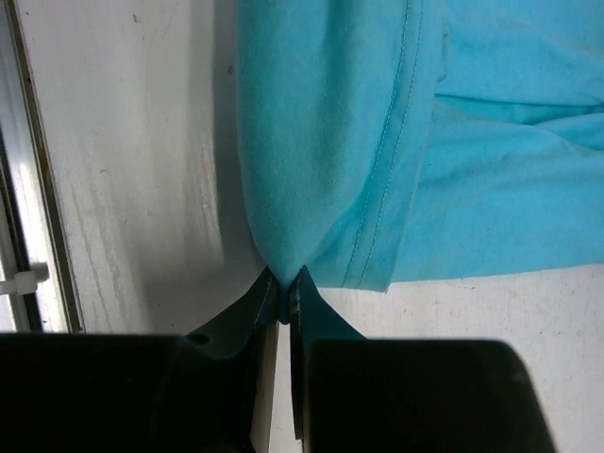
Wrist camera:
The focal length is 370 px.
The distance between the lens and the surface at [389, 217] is 16.4 cm.
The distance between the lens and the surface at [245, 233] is 15.9 cm.
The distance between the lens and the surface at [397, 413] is 3.0 cm.
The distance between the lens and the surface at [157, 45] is 13.9 cm.
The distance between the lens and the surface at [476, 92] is 18.4 cm.
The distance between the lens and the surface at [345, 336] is 7.8 cm.
